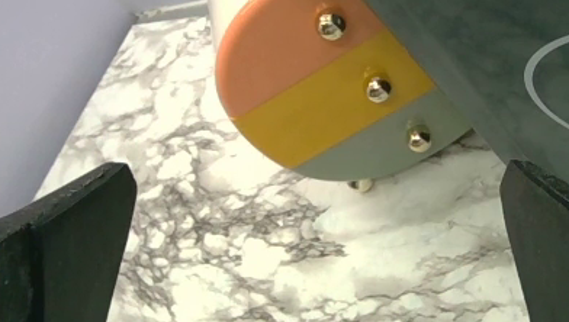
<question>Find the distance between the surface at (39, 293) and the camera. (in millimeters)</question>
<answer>Somewhere near 108 mm.</answer>
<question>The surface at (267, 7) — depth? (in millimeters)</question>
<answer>422 mm, roughly.</answer>
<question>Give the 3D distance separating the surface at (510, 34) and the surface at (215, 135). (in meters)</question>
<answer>It's about 0.535 m.</answer>
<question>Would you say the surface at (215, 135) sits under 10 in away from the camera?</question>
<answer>no</answer>
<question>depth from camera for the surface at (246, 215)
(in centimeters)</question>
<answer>Around 68.8 cm.</answer>
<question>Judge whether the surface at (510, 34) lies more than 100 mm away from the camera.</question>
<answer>yes</answer>
